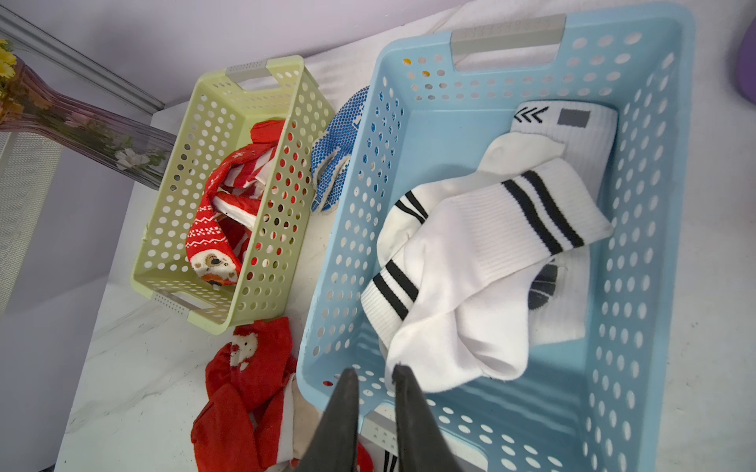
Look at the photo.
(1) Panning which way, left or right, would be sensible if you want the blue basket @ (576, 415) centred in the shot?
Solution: Right.
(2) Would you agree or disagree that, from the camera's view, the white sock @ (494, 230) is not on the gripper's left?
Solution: Agree.
